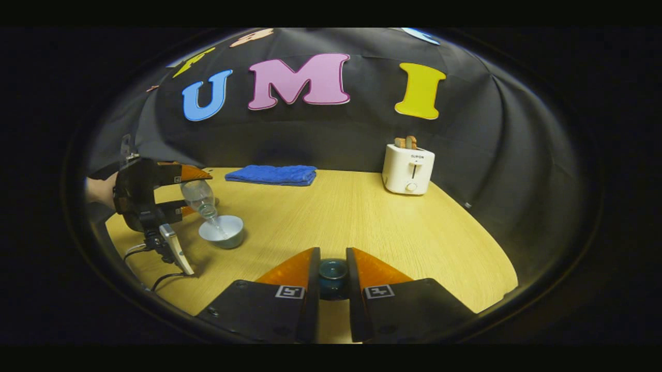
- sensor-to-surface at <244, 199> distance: 14.9 inches
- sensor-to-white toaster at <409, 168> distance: 14.9 inches
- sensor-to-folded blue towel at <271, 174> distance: 20.4 inches
